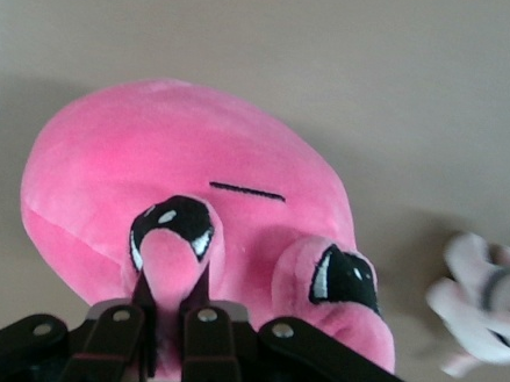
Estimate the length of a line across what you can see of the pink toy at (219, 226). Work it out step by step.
Real span ≈ 14.6 cm
Endpoints: (29, 234), (352, 222)
Span in pixels = √((352 − 29)² + (234 − 222)²) = 323 px
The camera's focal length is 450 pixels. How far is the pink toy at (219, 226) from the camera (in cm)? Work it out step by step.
Distance from the camera = focal length × real span ÷ span in pixels = 450 × 14.6 ÷ 323 = 20.3 cm
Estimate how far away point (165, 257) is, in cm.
13.7
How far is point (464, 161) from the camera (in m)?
0.476
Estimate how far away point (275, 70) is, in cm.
43.8
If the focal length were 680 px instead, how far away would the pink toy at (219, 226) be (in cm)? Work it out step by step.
Distance from the camera = focal length × real span ÷ span in pixels = 680 × 14.6 ÷ 323 = 30.7 cm
